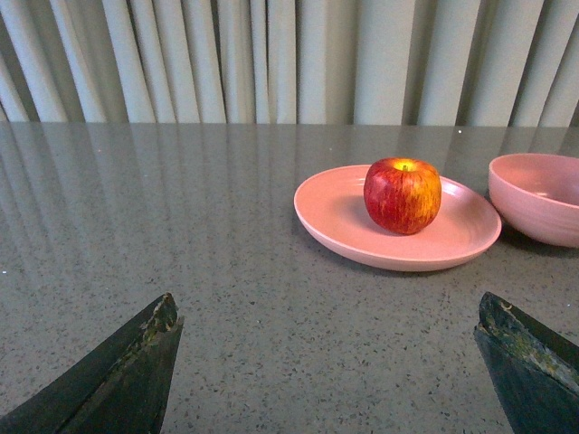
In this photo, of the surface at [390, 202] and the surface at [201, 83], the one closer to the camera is the surface at [390, 202].
